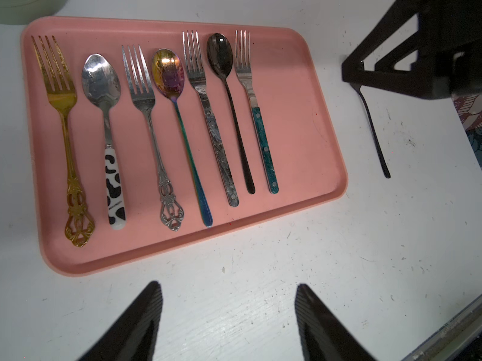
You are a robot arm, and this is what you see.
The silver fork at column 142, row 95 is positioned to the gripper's left.
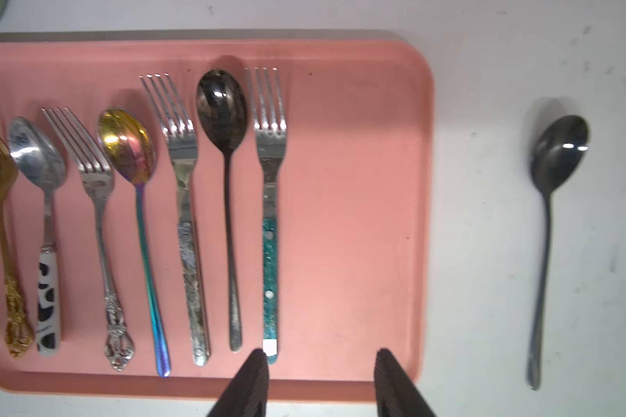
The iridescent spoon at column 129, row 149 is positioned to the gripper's left.
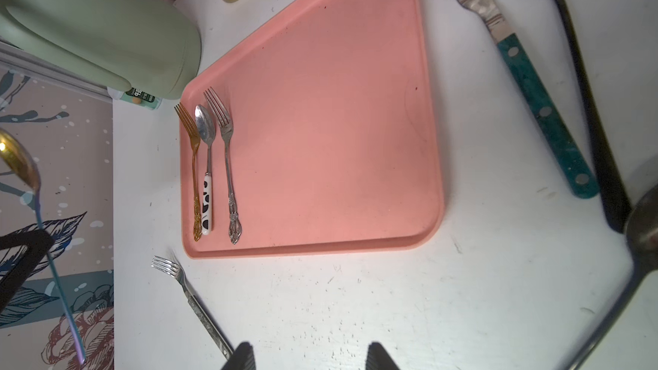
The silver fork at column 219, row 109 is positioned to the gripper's left.
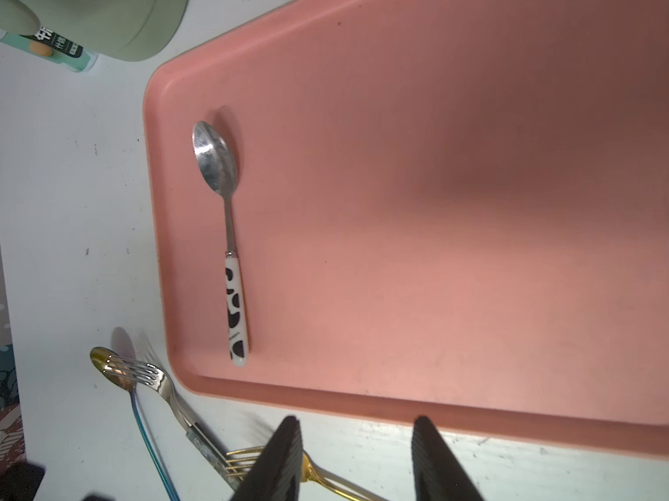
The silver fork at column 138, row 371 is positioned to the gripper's left.
